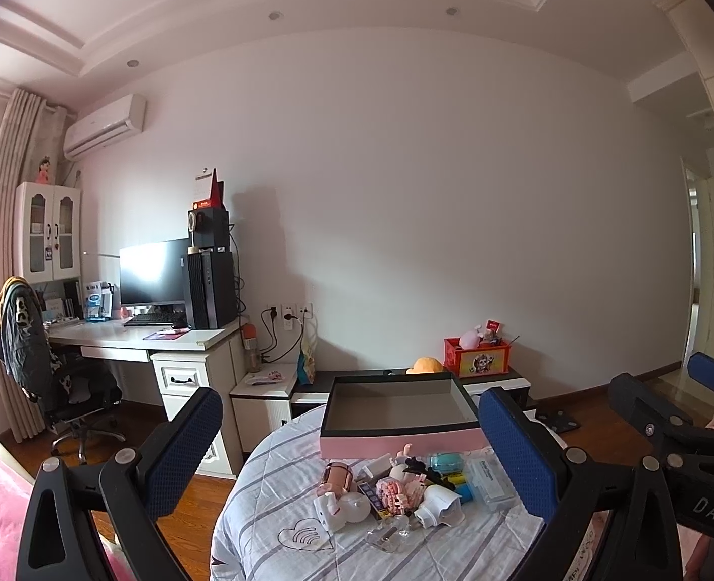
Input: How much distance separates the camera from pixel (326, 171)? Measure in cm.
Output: 162.5 cm.
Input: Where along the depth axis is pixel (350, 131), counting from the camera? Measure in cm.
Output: 160.5 cm.
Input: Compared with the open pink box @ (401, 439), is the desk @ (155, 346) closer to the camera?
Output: No.
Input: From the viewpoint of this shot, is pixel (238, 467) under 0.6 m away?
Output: No.
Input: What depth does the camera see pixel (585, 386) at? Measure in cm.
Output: Roughly 174.0 cm.
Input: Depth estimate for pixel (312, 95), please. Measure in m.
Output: 1.581 m, roughly.
